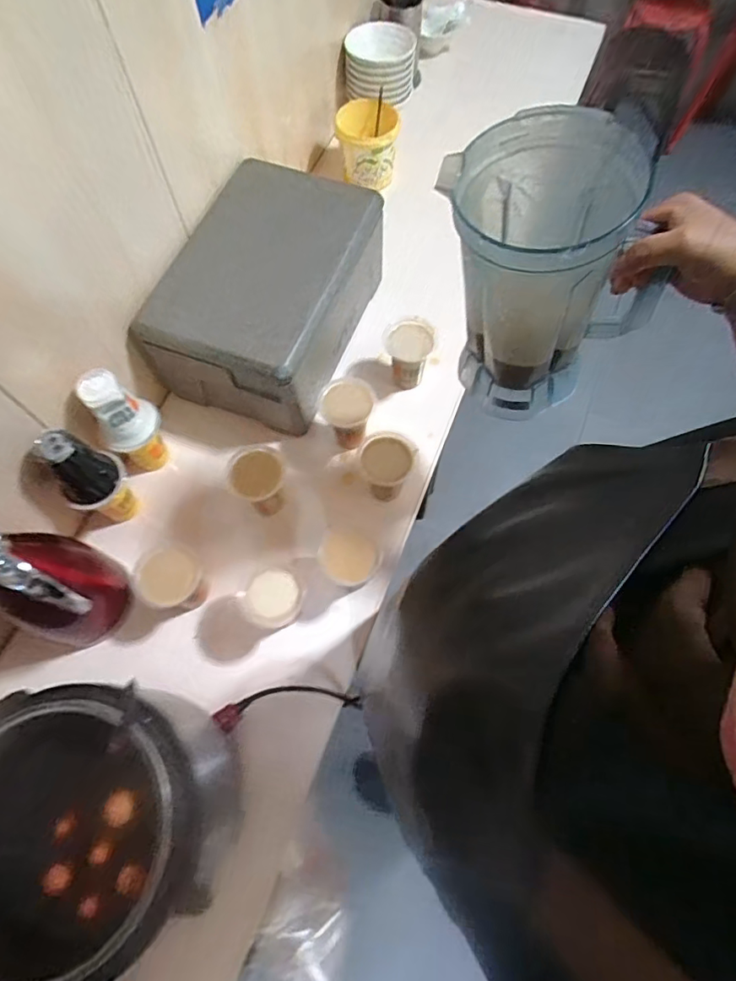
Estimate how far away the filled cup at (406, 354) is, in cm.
92.5
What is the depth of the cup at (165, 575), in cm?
76.4
